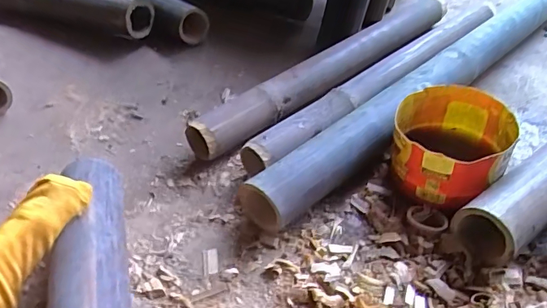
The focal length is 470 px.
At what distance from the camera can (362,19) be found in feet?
2.613

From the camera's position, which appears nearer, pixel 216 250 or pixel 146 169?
pixel 216 250

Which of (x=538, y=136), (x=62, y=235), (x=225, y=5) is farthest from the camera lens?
(x=225, y=5)

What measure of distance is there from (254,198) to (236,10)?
2.004 ft

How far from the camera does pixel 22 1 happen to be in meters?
1.064

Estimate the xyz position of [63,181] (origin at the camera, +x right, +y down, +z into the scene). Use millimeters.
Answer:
(-232, 30, 519)

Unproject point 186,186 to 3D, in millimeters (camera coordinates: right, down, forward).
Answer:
(-122, 45, 657)

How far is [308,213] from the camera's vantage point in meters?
0.596

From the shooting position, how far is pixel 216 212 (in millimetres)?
617

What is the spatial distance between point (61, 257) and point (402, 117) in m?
0.442

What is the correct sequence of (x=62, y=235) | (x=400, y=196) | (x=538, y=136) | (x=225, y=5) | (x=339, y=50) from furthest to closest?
1. (x=225, y=5)
2. (x=339, y=50)
3. (x=538, y=136)
4. (x=400, y=196)
5. (x=62, y=235)

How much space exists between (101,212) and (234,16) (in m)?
0.649

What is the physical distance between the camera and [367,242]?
55.8 centimetres

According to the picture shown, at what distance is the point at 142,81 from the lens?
85.9 centimetres

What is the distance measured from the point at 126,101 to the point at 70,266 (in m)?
0.427

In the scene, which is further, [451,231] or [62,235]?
[451,231]

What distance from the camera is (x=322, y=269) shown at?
53.0cm

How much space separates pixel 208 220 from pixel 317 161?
0.164 metres

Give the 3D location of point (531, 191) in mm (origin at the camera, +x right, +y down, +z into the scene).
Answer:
(275, 39, 498)

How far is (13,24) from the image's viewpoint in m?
1.101

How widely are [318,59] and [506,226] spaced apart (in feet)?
1.266

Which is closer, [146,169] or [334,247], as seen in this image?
[334,247]

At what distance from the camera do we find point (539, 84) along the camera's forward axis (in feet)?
2.480
